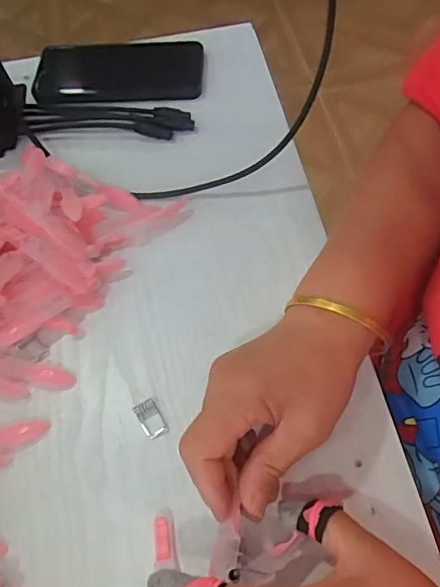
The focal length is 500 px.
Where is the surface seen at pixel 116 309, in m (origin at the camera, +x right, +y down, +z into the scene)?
(-0.075, 0.012, 0.363)

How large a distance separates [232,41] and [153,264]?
0.937ft

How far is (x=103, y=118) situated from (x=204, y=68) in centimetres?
11.9

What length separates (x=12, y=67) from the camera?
1.660ft

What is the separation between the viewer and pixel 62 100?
1.551 ft

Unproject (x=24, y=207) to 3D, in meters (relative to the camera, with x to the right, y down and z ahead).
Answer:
(-0.140, -0.061, 0.366)

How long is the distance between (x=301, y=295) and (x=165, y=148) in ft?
0.720

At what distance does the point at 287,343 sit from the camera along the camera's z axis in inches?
10.50

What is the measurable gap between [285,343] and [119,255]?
0.176m

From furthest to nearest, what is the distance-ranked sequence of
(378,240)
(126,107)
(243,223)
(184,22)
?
(184,22)
(126,107)
(243,223)
(378,240)

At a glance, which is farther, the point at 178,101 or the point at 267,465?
the point at 178,101

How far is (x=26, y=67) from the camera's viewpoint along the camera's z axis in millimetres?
508

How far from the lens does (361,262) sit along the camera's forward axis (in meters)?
0.293

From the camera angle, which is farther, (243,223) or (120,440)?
(243,223)

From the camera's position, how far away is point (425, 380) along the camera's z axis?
0.325 metres

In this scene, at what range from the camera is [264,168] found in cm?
39.8

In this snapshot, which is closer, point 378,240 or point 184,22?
point 378,240

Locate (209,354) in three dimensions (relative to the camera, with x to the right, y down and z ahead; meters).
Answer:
(-0.007, 0.042, 0.341)

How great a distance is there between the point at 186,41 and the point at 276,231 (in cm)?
24.8

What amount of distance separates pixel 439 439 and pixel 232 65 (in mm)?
403

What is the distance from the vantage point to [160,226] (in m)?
0.394

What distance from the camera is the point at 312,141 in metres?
1.563

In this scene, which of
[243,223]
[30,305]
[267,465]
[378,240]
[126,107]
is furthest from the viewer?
[126,107]
